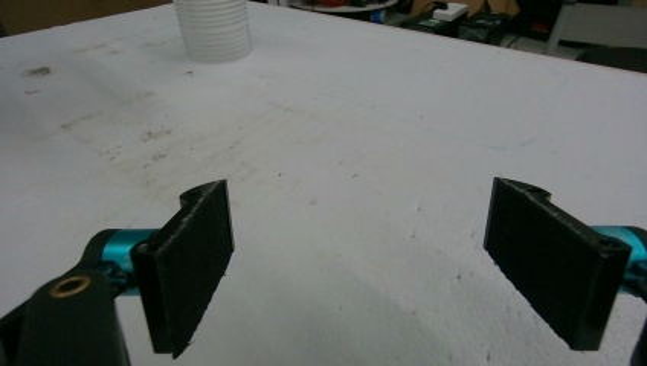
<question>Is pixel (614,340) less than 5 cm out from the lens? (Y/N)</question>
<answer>N.</answer>
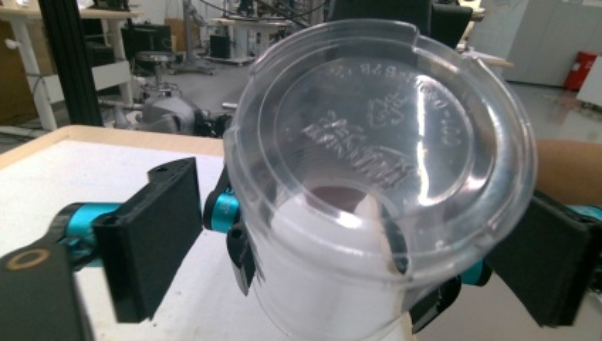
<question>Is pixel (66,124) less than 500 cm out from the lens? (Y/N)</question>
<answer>Y.</answer>
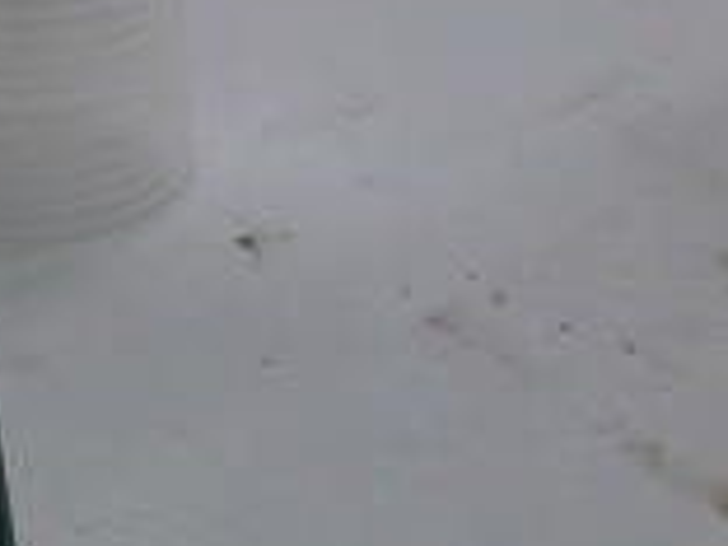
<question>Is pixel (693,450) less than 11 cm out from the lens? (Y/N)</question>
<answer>N.</answer>
